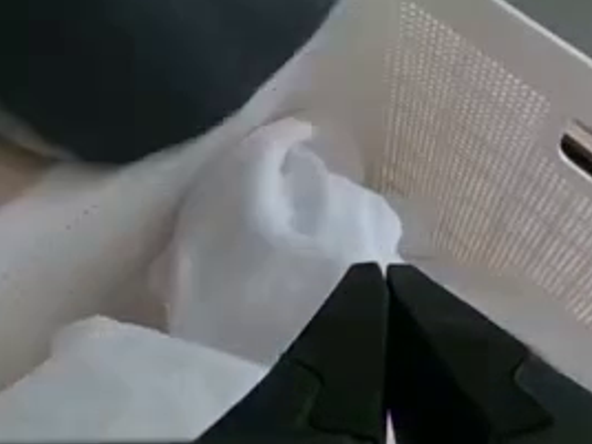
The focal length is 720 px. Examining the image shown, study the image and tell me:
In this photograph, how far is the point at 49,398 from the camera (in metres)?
0.211

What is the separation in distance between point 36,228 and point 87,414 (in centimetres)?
7.8

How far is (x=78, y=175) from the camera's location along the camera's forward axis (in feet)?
0.840

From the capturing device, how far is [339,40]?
1.036 ft

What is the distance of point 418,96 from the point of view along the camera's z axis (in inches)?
13.54

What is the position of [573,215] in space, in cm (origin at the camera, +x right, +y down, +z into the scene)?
(12.4, -0.3, 31.7)

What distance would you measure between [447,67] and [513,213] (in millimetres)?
82

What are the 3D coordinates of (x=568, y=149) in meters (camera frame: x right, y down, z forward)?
(0.116, -0.031, 0.298)

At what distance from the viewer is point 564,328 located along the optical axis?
0.323 metres

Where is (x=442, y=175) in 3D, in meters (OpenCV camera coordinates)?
(0.077, -0.025, 0.371)

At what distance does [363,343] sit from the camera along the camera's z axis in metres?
0.078

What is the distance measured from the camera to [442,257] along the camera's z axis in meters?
0.387

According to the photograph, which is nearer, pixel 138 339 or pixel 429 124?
pixel 138 339

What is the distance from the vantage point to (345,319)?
85mm

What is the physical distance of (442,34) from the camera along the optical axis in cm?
30.4

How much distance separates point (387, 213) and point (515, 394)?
0.208 meters

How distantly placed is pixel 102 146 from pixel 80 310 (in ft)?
0.293

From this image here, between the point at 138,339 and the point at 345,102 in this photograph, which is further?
the point at 345,102

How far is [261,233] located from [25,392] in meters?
0.092

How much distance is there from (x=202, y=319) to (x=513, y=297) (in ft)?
0.510

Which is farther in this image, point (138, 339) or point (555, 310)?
point (555, 310)
